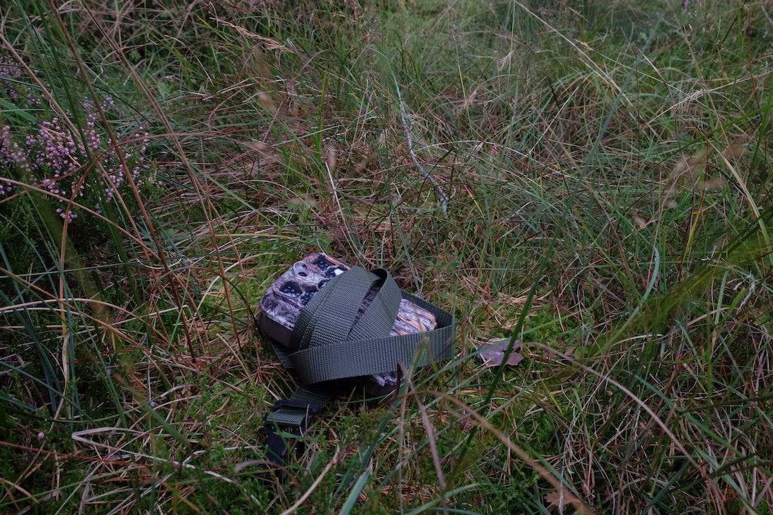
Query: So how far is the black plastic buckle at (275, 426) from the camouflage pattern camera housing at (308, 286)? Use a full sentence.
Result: Measured point to point, the black plastic buckle at (275, 426) and the camouflage pattern camera housing at (308, 286) are 0.14 meters apart.
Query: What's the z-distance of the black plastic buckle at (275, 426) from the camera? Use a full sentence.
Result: The distance between the lens and the black plastic buckle at (275, 426) is 0.45 meters.
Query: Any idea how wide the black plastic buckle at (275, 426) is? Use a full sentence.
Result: The breadth of the black plastic buckle at (275, 426) is about 0.03 meters.
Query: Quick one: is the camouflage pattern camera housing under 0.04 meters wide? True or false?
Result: False
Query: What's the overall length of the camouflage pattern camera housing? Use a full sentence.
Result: Based on the photo, the length of the camouflage pattern camera housing is estimated at 0.13 meters.
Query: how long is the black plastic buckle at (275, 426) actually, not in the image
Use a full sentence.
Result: The overall length of the black plastic buckle at (275, 426) works out to 0.05 meters.
